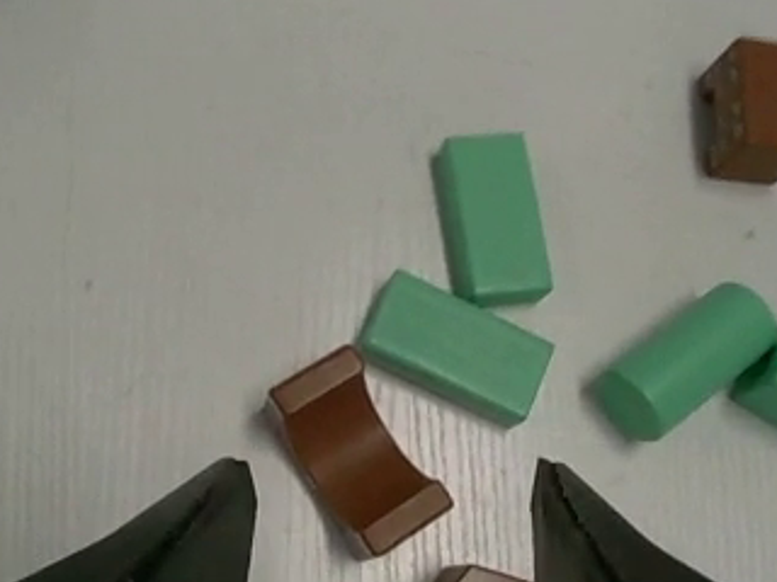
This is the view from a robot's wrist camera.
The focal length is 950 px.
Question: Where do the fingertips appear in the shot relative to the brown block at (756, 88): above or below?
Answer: Below

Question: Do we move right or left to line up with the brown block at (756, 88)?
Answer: Right

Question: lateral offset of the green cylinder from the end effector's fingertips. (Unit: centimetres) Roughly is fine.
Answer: 10 centimetres to the right

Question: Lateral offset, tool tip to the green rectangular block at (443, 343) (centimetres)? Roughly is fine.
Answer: 1 centimetre to the right

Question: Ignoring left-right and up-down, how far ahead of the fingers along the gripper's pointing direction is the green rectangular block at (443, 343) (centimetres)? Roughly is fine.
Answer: ~13 centimetres

